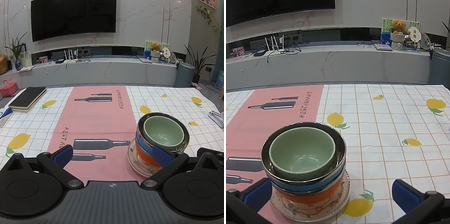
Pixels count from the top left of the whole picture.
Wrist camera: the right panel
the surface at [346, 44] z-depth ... 71.6 inches
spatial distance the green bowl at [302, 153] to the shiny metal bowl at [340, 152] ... 2.8 inches
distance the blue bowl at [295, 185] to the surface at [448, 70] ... 63.2 inches
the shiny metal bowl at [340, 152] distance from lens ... 10.3 inches
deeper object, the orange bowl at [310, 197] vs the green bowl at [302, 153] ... the green bowl
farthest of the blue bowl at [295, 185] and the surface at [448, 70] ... the surface at [448, 70]
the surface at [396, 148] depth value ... 16.6 inches
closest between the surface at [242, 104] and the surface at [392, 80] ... the surface at [242, 104]
